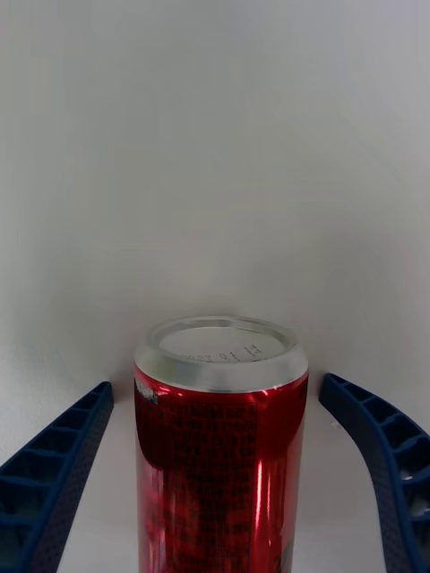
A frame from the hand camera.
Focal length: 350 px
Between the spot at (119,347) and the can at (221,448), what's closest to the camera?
The can at (221,448).
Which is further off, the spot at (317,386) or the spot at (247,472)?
The spot at (317,386).
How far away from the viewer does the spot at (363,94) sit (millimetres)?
114 millimeters.
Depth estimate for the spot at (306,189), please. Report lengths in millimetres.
120 millimeters.
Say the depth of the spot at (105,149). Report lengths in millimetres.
120 millimeters.
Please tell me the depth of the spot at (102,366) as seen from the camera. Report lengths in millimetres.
136 millimeters.
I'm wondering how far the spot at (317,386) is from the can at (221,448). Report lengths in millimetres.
62 millimeters.
